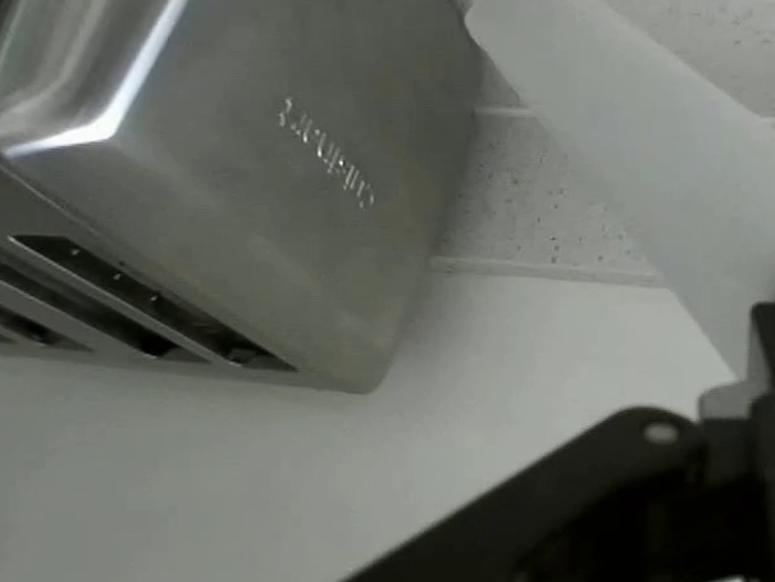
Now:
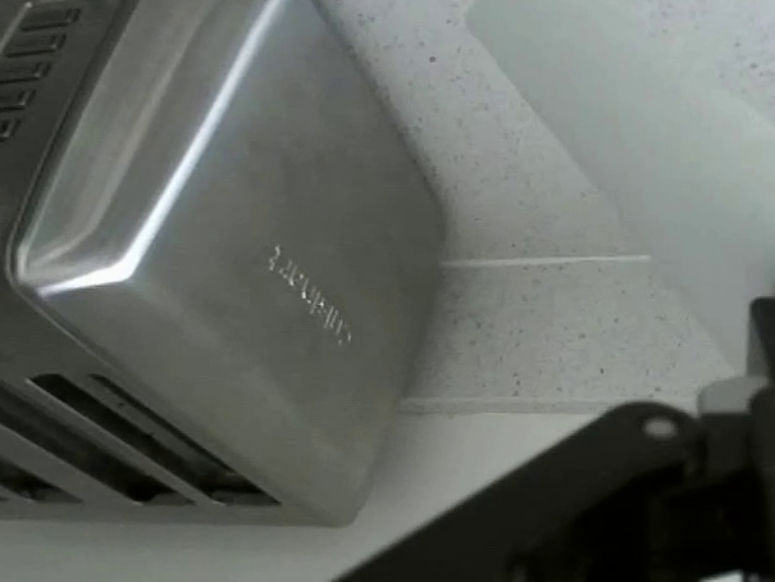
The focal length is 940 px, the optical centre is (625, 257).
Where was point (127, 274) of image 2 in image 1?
[109, 133]
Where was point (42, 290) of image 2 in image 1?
[8, 150]
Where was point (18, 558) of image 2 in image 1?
[39, 391]
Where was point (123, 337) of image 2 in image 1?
[109, 203]
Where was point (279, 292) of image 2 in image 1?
[292, 151]
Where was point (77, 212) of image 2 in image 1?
[46, 57]
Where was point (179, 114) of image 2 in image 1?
out of view
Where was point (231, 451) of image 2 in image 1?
[241, 322]
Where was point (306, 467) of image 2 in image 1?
[325, 337]
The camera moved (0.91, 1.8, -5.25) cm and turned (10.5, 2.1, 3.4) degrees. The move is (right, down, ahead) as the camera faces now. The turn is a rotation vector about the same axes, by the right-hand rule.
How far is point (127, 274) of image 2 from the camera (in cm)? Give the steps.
In image 1: (109, 133)
Lens distortion: small
With the camera's turn undone = (109, 133) rotated by (-10.5, -2.1, -3.4) degrees = (64, 337)
Shift in x = 64 − 127 = -63 px
Pixels from centre = 64 − 625 = -561 px
Depth = (focal length × move right − pixels from centre × move ahead) ÷ shift = (940 × 0.91 − (-561) × (-5.25)) ÷ (-63) = (855.4 − 2945.25) ÷ (-63) = -2089.85 ÷ (-63) = 33.2 cm
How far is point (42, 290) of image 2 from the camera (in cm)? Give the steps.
In image 1: (8, 150)
Lens distortion: small
With the camera's turn undone = (8, 150) rotated by (-10.5, -2.1, -3.4) degrees = (-43, 361)
Shift in x = -43 − 42 = -85 px
Pixels from centre = -43 − 625 = -668 px
Depth = (focal length × move right − pixels from centre × move ahead) ÷ shift = (940 × 0.91 − (-668) × (-5.25)) ÷ (-85) = (855.4 − 3507) ÷ (-85) = -2651.6 ÷ (-85) = 31.2 cm
